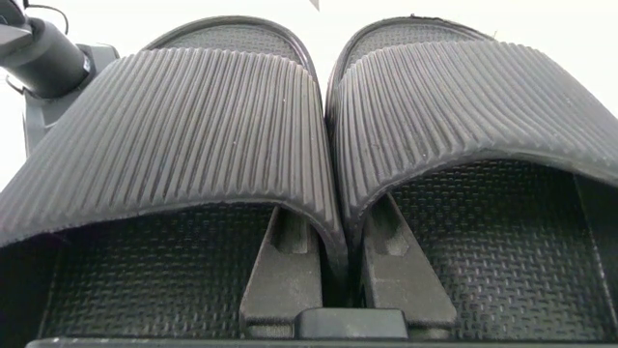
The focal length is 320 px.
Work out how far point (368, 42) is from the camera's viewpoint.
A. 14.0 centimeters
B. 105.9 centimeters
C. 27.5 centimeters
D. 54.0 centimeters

A

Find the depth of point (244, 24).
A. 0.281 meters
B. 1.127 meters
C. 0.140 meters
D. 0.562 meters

C

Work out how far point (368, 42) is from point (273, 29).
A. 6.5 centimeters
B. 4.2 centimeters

B

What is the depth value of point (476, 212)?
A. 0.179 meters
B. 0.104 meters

B

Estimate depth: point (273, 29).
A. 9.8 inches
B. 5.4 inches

B

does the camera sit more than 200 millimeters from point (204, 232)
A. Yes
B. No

B

